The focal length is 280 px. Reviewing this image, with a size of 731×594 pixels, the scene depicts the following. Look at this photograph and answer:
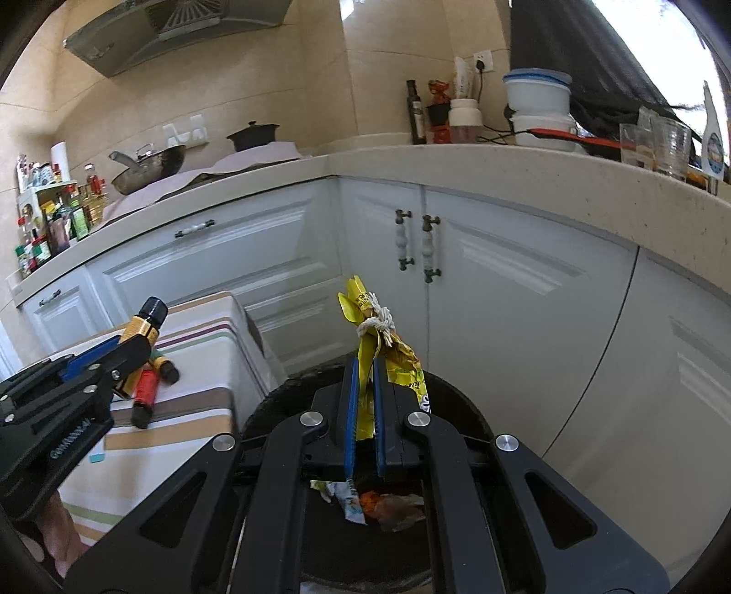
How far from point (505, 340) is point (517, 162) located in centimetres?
25.1

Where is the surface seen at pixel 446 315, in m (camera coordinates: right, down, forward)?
(0.145, 0.038, 0.501)

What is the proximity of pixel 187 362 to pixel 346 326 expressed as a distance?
732 millimetres

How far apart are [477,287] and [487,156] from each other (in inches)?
7.89

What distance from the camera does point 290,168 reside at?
2.230 feet

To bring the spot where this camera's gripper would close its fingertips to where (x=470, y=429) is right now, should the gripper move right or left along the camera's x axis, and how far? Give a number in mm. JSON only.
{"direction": "right", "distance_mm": 112}

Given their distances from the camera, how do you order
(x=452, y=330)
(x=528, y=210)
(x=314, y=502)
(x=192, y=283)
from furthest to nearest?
(x=192, y=283) → (x=452, y=330) → (x=314, y=502) → (x=528, y=210)

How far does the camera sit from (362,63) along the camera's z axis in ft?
2.226

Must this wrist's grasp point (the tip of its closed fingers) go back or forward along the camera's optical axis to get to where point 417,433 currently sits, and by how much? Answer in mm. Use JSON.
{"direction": "back", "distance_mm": 58}

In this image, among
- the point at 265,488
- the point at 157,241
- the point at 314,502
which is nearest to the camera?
the point at 265,488

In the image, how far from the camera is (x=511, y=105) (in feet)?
1.768

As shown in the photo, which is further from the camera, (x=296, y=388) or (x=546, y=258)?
(x=296, y=388)

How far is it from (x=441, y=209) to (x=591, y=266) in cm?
25.1

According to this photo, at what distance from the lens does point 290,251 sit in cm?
79.4

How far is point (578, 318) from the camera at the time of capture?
0.248 meters

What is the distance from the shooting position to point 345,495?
12.87 inches

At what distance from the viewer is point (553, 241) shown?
0.252 metres

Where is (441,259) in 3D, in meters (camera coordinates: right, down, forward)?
(0.125, -0.059, 0.462)

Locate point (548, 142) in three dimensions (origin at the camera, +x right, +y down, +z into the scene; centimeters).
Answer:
(40.5, -34.0, 46.7)

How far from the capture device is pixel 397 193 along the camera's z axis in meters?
0.511

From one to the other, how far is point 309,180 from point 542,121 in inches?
24.71

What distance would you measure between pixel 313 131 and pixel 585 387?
134.8cm

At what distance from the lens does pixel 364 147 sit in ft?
2.665

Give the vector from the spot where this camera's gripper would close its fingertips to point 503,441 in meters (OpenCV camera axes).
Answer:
(0.037, 0.005, -0.064)

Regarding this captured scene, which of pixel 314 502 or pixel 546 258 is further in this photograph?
pixel 314 502

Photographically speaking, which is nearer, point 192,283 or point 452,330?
point 452,330

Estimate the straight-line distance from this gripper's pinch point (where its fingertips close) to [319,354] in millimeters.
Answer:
912
